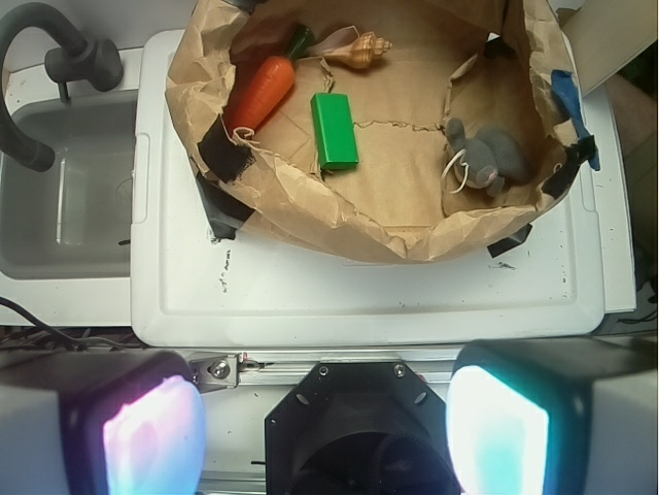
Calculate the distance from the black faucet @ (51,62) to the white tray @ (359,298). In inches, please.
About 14.3 in apart.
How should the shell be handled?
Grip it gently around its wider middle, since its thin, pointed end could chip.
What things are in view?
There is a paper bag with a toy carrot, a shell, a green block and a gray plush animal inside, plus a white surface, a sink with a faucet, and gripper parts at the bottom edge.
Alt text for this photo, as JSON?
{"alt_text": "View from above of an open brown paper bag holding a toy carrot, a seashell, a green block and a gray plush animal, beside a gray sink."}
